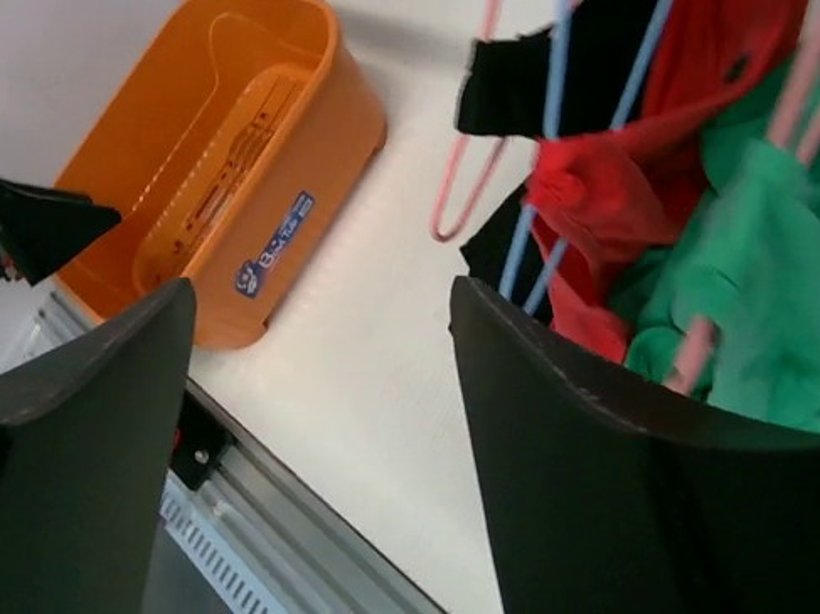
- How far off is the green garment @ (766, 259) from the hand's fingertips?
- ~0.157 m
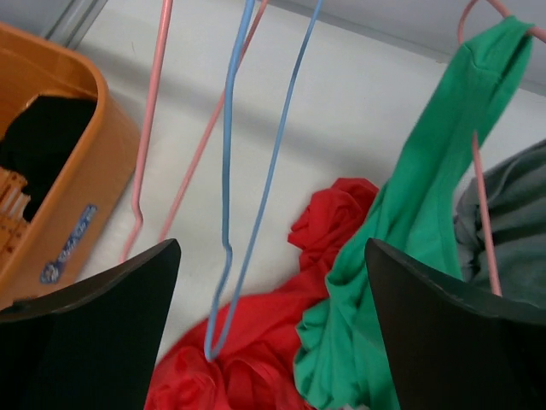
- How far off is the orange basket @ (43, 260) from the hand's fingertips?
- ~0.393 m
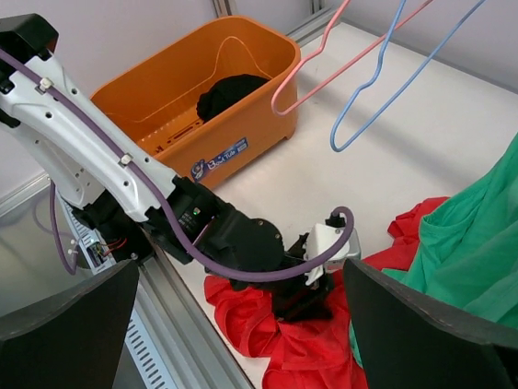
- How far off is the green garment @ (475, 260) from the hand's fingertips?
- ~0.277 m
